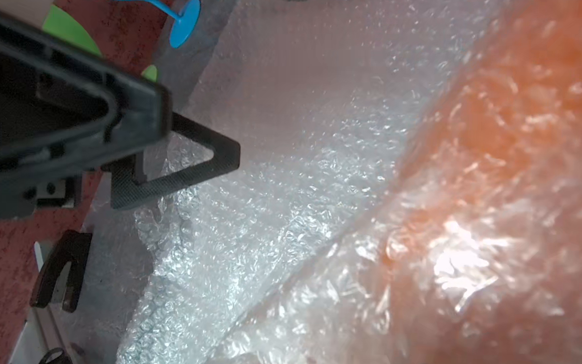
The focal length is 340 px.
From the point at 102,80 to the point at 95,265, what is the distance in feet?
1.55

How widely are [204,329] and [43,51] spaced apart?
19.0cm

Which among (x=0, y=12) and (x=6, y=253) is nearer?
(x=0, y=12)

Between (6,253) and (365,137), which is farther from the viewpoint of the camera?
(6,253)

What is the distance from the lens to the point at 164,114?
105 millimetres

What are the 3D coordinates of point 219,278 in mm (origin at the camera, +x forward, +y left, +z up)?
(244, 49, -64)

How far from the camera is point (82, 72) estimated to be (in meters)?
0.10

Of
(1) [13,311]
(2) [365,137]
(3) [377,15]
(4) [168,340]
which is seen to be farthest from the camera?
(1) [13,311]

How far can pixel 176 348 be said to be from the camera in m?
0.26

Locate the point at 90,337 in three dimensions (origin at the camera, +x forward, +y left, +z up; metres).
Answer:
(0.443, 0.245, -0.181)

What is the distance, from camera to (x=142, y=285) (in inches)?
15.51

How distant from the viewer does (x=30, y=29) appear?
101mm

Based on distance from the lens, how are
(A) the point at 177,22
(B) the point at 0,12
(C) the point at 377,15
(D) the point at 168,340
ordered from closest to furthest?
(B) the point at 0,12 < (C) the point at 377,15 < (D) the point at 168,340 < (A) the point at 177,22

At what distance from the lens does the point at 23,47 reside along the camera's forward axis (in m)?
0.10

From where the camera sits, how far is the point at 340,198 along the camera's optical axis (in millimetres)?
193

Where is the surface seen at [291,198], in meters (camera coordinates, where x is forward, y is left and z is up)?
(0.219, -0.002, -0.010)

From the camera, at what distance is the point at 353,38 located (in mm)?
229

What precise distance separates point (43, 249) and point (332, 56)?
0.50 m

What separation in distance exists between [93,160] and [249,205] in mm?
145

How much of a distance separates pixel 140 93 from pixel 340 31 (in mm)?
176

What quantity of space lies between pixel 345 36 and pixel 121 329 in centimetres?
37.3

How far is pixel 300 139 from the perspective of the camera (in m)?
0.23
